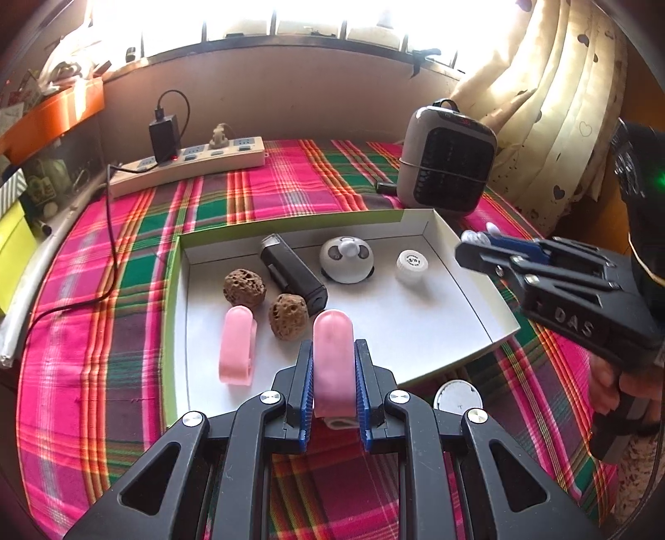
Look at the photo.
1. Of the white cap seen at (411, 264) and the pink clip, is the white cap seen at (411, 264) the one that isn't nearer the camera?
Yes.
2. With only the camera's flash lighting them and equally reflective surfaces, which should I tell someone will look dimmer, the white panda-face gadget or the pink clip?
The white panda-face gadget.
